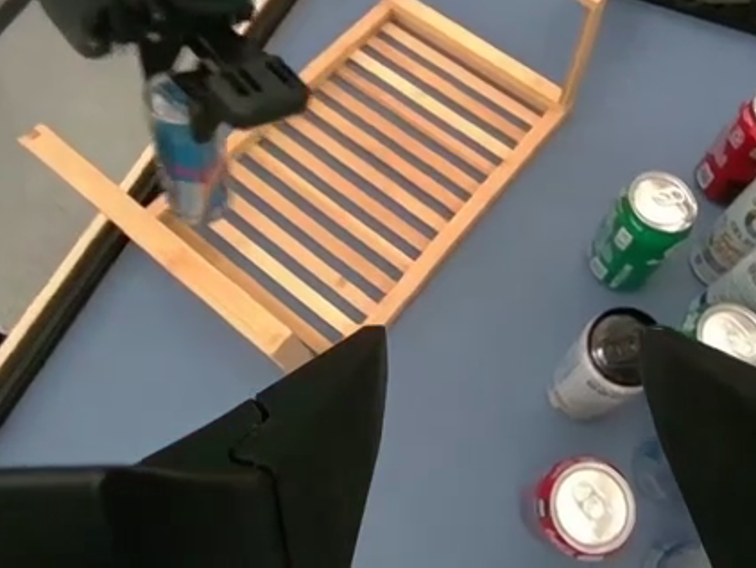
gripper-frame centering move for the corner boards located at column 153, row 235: 217 mm left, 66 mm down
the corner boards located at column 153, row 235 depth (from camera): 384 mm
